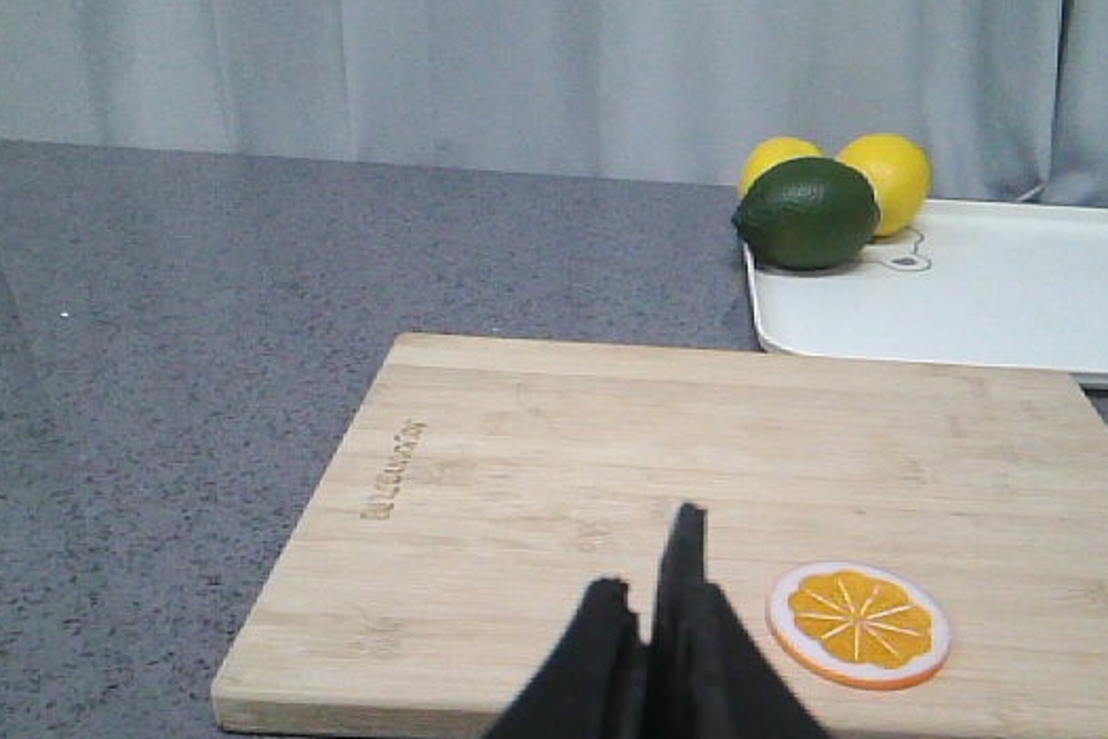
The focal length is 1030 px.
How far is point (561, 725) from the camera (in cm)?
8.6
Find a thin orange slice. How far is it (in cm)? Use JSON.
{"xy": [862, 626], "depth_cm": 33.0}
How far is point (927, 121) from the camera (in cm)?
77.6
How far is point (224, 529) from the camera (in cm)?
38.7
